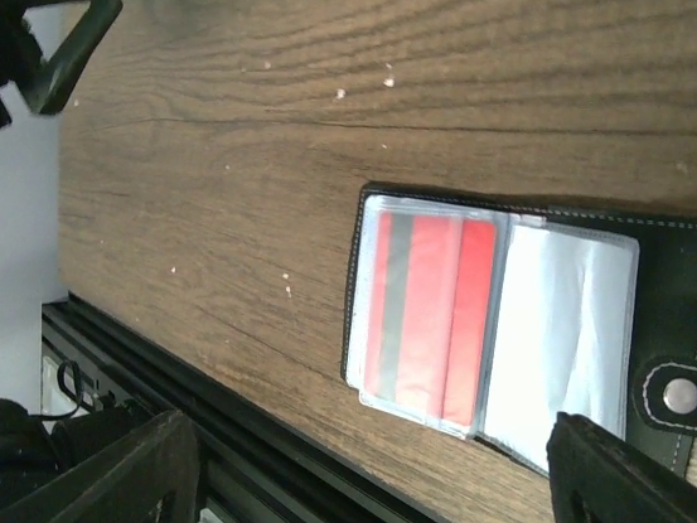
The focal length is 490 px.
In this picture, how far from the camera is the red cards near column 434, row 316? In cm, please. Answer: 20.8 cm
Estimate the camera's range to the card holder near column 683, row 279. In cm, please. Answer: 15.4 cm
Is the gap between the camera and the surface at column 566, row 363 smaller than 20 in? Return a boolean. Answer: true
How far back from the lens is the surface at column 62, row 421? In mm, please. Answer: 389 mm
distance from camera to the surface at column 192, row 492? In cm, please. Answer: 9.3 cm
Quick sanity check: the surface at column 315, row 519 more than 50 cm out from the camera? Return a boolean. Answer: false
